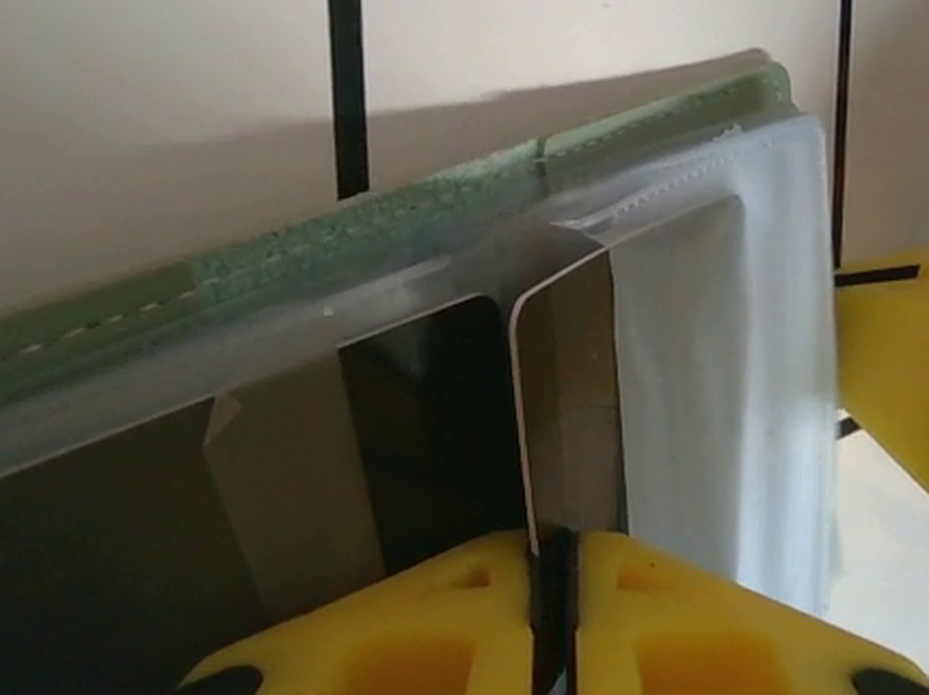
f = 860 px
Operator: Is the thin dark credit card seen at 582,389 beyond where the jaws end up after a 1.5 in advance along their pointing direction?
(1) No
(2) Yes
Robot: 1
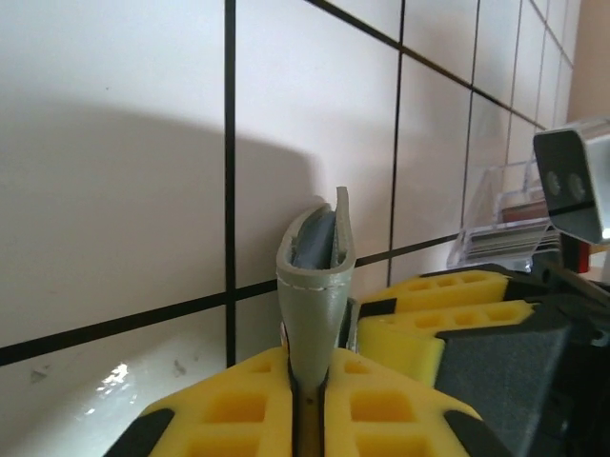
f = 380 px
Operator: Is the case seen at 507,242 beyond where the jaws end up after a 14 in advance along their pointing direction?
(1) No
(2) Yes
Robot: 1
